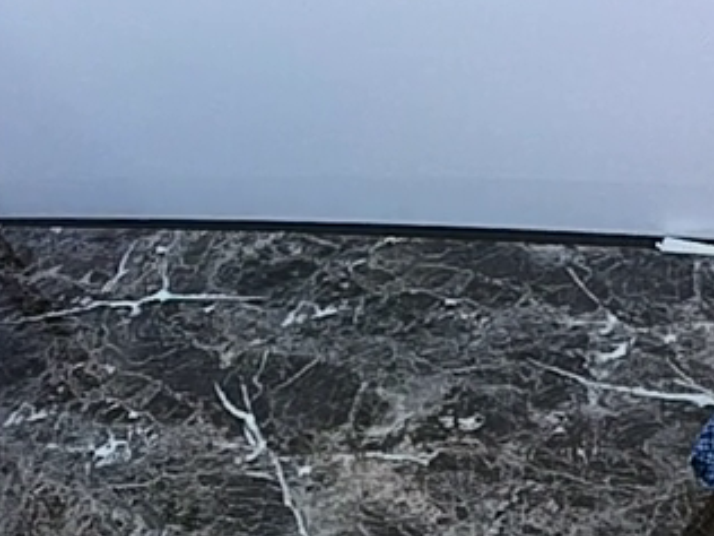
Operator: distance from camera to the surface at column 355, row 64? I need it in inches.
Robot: The camera is 22.5 inches from the surface at column 355, row 64.
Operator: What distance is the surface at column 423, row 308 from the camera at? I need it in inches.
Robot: It's roughly 22.2 inches from the lens.
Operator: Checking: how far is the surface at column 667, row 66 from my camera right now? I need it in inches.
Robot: 18.9 inches.
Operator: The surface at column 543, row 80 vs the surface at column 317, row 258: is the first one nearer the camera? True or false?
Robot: True
